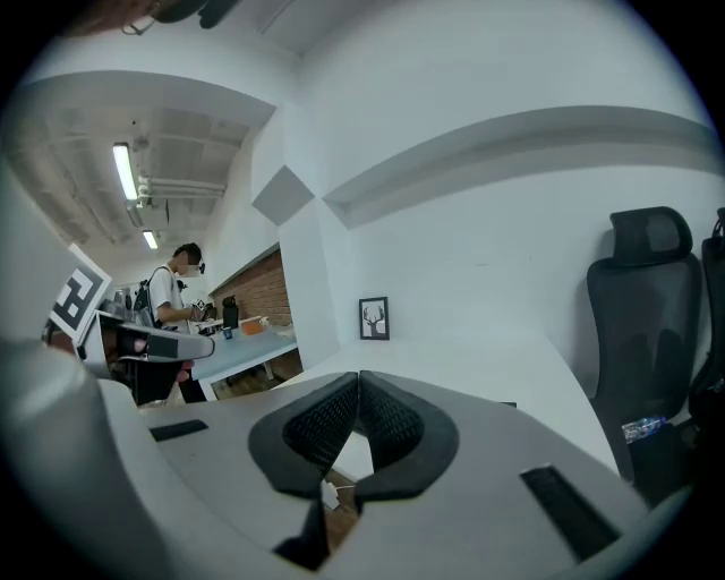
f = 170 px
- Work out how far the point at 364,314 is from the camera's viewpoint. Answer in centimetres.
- ~84.1 cm.
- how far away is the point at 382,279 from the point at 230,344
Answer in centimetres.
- ~120.5 cm.
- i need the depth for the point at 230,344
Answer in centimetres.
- ~106.0 cm.
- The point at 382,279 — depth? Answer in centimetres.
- ~80.0 cm.
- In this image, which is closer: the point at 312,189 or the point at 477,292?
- The point at 477,292.
